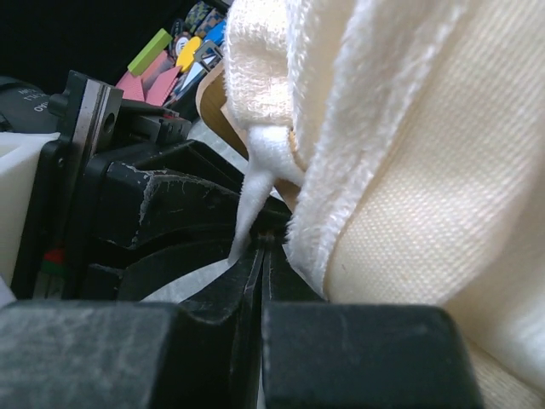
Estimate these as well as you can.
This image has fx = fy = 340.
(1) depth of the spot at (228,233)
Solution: approximately 5.7 inches
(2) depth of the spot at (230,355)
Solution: approximately 2.1 inches
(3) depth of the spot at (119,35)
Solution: approximately 18.6 inches
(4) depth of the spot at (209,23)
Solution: approximately 16.1 inches
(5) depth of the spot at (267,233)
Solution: approximately 5.9 inches
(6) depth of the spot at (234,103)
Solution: approximately 3.6 inches
